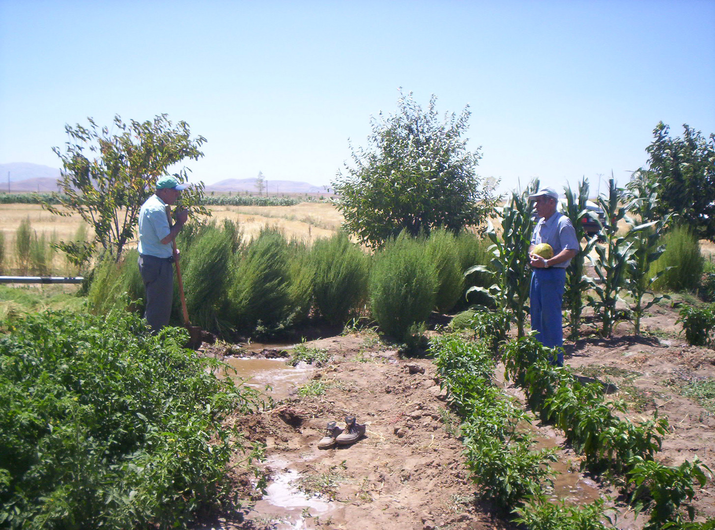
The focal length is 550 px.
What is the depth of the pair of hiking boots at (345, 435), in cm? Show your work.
Opposite edges: (319, 441), (364, 433)
Real size ≈ 36.0 cm
Size in the image = sqrt((364 - 319)^2 + (441 - 433)^2) = 46 px
Distance = focal length * real size / size in the image = 550 * 36.0 / 46 = 430.4 cm
